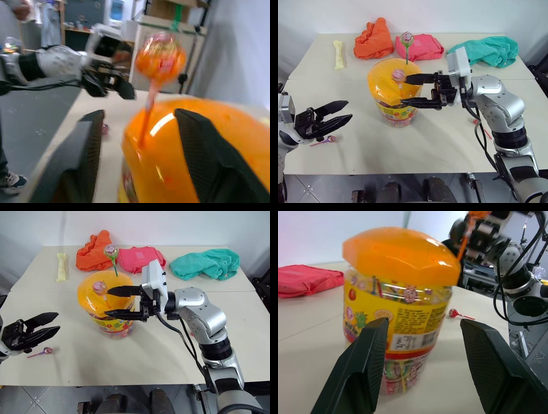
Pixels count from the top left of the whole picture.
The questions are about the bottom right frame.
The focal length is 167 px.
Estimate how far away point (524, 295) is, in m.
0.348
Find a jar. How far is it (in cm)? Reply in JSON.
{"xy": [400, 300], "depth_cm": 15.4}
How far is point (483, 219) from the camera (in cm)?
23.6
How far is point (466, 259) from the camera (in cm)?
27.6
